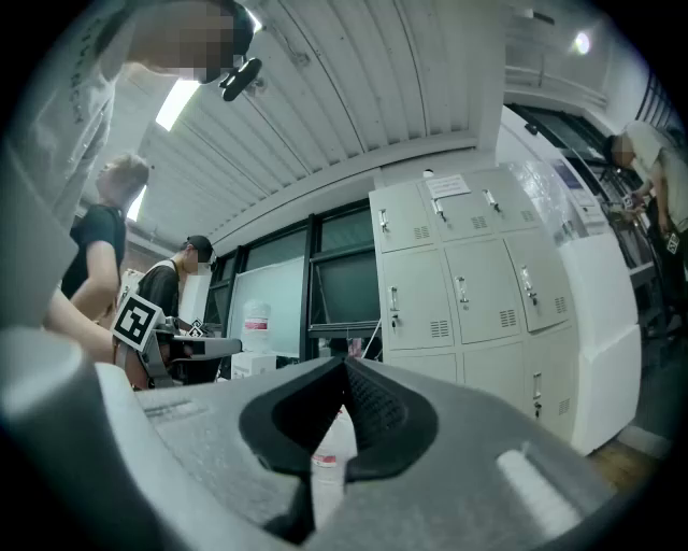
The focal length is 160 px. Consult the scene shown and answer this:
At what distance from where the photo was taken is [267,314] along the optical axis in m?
1.384

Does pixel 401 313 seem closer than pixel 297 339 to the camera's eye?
Yes

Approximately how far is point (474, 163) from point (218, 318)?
439.8 cm

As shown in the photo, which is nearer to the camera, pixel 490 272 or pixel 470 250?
pixel 490 272

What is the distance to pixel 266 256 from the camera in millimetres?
2527

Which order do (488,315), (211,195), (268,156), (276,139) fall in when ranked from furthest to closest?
(211,195)
(268,156)
(276,139)
(488,315)

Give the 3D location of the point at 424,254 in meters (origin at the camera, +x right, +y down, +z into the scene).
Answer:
(0.365, -0.098, 0.700)

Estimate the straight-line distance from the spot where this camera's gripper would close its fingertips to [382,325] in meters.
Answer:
0.623

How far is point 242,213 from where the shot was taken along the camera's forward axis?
2382mm

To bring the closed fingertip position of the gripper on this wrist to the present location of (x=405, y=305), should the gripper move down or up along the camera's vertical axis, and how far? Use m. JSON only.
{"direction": "down", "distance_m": 0.073}

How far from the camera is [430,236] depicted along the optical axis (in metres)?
0.712

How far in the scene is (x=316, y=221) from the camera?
217.3 centimetres

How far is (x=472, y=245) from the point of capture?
0.615m

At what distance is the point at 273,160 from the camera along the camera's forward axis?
1.621 metres

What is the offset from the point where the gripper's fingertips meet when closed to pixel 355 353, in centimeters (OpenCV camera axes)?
(10.9, 69.7, 136.9)

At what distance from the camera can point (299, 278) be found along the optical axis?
6.461 ft

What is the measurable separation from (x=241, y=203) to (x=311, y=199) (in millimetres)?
1263

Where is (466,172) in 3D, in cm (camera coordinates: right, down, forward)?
(70.5, -60.0, 71.8)

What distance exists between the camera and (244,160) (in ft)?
5.046

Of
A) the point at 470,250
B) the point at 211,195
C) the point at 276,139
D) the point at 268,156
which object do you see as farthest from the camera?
the point at 211,195

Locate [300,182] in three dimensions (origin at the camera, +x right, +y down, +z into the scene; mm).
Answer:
(-589, -1244, 1946)

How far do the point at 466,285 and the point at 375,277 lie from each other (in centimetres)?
105.3

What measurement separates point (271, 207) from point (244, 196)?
1.663ft

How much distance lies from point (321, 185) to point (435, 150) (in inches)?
53.11

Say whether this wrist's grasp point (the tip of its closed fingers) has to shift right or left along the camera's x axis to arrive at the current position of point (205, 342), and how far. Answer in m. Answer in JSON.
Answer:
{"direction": "left", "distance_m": 0.186}

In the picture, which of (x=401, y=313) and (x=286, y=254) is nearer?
(x=401, y=313)

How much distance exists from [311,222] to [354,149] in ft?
3.442
